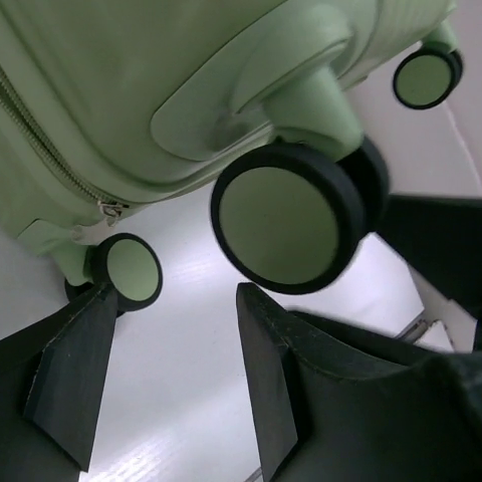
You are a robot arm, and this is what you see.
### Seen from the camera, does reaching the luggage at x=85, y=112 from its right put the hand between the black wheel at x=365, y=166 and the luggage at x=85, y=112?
yes

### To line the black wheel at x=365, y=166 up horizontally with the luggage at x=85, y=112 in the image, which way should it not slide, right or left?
right

